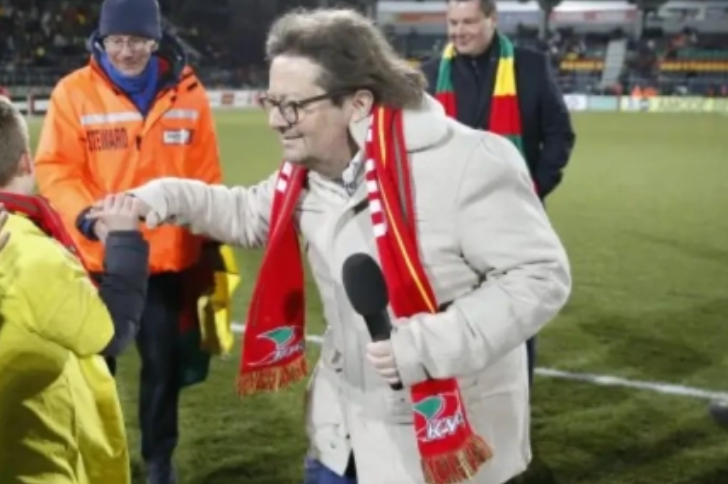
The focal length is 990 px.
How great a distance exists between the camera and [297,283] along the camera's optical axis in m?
2.55

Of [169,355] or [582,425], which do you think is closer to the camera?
[169,355]

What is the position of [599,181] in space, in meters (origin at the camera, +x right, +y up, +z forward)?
(3.57, 0.92, 15.56)

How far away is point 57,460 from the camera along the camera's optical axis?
2.56 metres

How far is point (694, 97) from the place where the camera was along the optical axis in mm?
38004

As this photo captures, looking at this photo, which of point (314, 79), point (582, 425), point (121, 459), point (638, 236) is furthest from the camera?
point (638, 236)

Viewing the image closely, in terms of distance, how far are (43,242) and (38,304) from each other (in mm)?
157

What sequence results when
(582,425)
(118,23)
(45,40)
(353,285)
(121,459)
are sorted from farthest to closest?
(45,40) → (582,425) → (118,23) → (121,459) → (353,285)

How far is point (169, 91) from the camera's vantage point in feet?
13.3

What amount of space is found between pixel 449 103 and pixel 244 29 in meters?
48.3

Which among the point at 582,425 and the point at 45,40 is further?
the point at 45,40

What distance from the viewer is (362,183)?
2309 mm

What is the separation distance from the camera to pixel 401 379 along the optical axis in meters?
2.06

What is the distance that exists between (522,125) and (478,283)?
112 inches

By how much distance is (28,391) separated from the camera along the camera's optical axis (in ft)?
7.99

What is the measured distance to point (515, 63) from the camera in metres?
4.96

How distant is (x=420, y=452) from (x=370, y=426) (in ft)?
0.57

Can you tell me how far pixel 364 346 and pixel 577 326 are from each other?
5.14 meters

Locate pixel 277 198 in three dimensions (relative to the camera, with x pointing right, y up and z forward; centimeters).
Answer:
(-22, 11, 252)

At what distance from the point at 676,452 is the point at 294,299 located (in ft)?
10.1

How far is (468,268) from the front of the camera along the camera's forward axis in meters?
2.28

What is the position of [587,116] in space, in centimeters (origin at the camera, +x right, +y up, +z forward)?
(736, 415, 3377)

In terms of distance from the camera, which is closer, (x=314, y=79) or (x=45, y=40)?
(x=314, y=79)
